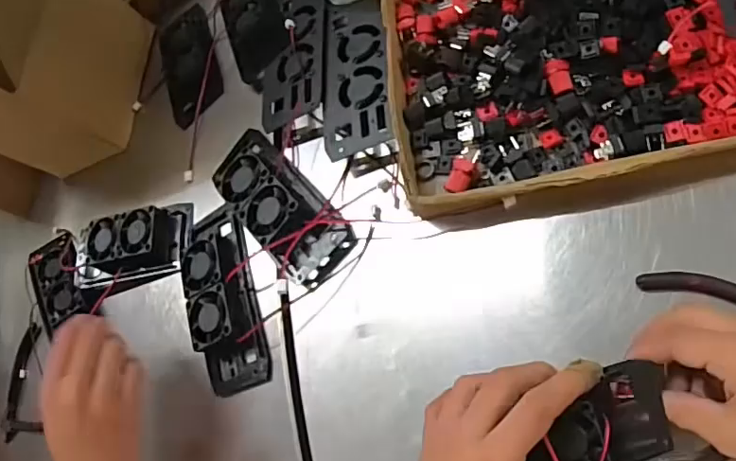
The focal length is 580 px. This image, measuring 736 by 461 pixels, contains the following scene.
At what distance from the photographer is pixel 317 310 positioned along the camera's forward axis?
424 millimetres

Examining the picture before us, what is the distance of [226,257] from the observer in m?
0.453

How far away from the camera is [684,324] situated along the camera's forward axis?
26.7cm

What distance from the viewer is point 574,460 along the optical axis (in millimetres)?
282

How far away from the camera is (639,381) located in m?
0.280

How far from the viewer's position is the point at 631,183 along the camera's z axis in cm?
33.7

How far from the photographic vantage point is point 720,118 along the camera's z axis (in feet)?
1.043

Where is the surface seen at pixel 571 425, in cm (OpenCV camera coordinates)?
(10.6, 10.5, 28.5)

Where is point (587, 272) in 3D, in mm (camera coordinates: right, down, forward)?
(141, 26, 353)

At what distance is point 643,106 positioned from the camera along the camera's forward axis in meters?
0.340

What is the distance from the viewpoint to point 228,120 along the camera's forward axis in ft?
1.658

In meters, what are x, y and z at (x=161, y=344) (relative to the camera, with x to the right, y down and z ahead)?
(-0.187, 0.088, 0.481)
